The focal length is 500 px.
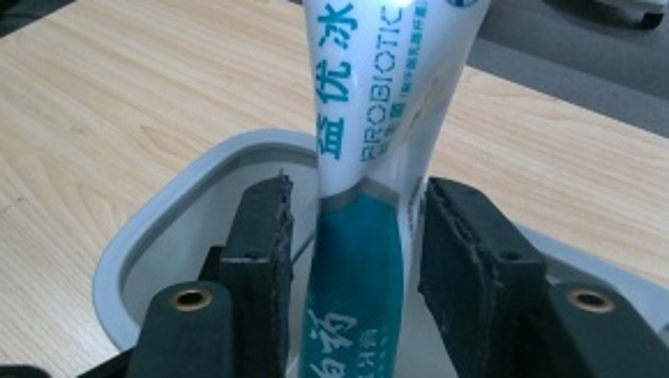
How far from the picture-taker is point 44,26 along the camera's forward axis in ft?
1.236

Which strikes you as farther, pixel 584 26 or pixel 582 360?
pixel 584 26

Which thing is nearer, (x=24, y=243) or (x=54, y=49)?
(x=24, y=243)

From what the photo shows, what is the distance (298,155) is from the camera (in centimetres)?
14.5

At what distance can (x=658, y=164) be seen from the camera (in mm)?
311

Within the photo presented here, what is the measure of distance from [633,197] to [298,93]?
211 millimetres

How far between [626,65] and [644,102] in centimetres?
16.0

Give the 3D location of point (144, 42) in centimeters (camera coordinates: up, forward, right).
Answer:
(11.0, 36.9, -14.3)

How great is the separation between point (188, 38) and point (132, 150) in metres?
0.123

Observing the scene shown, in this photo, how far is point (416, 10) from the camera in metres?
0.076

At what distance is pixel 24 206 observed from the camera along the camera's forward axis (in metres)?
0.263

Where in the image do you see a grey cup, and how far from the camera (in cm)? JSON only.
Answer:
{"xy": [162, 222], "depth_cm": 13.0}

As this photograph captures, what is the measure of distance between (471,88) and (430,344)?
22.1cm

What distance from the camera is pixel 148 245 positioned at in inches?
5.02

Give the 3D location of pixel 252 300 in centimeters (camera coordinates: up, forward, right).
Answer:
(-1.7, 7.5, -1.2)

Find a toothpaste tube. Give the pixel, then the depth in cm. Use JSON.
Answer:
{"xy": [370, 141], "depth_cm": 8.5}

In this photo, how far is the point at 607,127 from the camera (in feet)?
1.086

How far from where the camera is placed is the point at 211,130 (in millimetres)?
309

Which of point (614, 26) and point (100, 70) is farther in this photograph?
point (614, 26)
